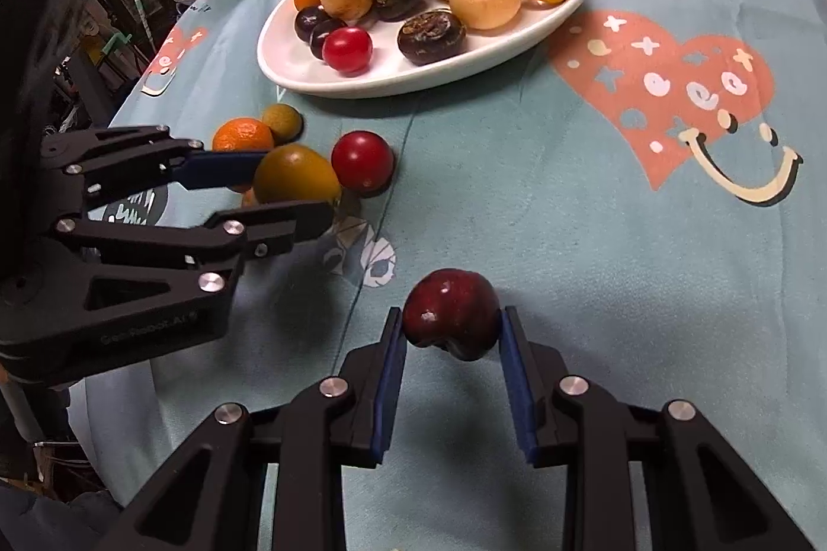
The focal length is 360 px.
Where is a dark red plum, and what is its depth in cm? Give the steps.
Location: (451, 313)
Edge pixels: (442, 349), (467, 270)
Apparent span = sqrt((467 - 442)**2 + (349 - 270)**2) = 83 px
Real span ~ 2.7 cm
Distance = focal length * real span / apparent span = 360 * 2.7 / 83 = 11.7 cm
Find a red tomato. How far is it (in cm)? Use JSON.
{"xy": [363, 160], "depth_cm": 16.6}
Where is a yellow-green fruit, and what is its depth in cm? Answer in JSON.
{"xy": [297, 175], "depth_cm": 14.2}
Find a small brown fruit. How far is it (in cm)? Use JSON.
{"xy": [281, 120], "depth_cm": 20.4}
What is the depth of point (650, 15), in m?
0.196
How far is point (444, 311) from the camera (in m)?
0.107
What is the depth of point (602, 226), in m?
0.151
